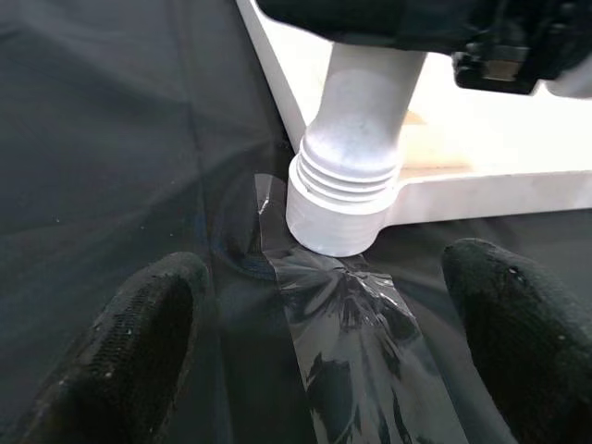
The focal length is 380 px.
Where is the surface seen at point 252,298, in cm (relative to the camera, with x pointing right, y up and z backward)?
(-2.1, -3.3, -16.9)

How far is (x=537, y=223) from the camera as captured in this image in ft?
0.74

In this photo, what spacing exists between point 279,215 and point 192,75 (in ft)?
0.57

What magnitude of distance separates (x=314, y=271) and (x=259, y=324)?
0.04 m

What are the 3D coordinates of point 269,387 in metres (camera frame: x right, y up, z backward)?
(-0.011, -0.063, -0.145)

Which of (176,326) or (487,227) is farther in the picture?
(487,227)

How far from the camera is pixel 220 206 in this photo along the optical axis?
20.7 centimetres

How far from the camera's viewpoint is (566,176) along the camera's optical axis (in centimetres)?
20.8

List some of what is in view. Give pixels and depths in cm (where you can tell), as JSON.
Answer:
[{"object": "clear plastic wrapper", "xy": [360, 371]}, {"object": "ribbed socket", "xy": [343, 199], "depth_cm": 15.5}]

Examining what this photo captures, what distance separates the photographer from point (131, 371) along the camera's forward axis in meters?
0.06

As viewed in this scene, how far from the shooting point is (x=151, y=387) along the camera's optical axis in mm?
70

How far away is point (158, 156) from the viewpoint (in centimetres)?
23.1

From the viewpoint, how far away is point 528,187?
19.9 cm

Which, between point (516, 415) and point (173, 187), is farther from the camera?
point (173, 187)

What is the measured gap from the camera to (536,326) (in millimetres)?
66

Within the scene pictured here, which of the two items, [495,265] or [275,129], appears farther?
[275,129]

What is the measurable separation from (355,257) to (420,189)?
4.6 cm

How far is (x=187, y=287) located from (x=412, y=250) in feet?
0.42
